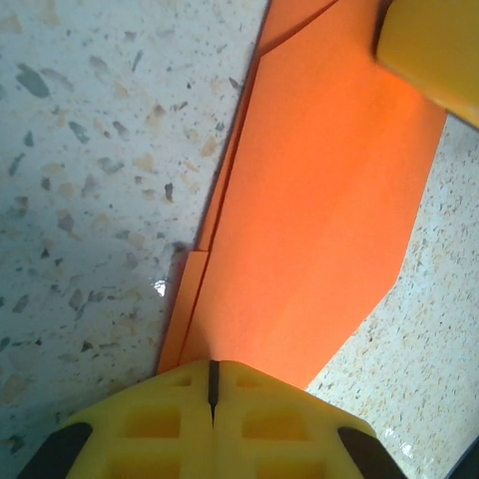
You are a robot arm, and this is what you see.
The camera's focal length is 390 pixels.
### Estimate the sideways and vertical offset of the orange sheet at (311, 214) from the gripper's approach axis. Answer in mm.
right 26; up 32

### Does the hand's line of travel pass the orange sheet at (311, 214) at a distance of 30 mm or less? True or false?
false

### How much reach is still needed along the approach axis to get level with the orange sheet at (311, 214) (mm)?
28

